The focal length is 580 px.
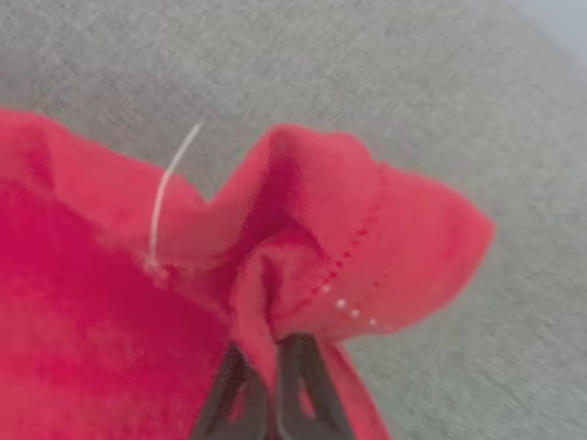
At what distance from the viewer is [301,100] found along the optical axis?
0.207 metres

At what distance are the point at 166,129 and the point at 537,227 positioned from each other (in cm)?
13.8

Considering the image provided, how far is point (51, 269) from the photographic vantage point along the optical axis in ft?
0.562

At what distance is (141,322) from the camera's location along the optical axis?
0.563ft

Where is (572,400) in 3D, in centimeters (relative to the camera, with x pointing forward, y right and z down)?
(20.6, 9.8, 6.4)

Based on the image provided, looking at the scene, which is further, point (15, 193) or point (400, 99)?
point (400, 99)

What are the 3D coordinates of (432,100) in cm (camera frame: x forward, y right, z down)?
(21.9, 5.1, -4.4)

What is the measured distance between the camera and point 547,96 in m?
0.232

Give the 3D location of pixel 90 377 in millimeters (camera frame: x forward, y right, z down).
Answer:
(168, -61, 47)

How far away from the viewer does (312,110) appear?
207mm

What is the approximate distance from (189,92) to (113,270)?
0.068 metres

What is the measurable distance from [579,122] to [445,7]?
69 millimetres

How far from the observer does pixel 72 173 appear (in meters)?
0.165

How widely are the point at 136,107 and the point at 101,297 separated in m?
0.066

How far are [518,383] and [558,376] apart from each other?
1.6 cm

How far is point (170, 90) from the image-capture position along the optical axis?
19.8cm

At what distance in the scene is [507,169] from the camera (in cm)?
22.0

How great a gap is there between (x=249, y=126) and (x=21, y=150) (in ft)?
0.245

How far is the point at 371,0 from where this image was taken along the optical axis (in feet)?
0.732

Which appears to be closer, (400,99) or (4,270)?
(4,270)
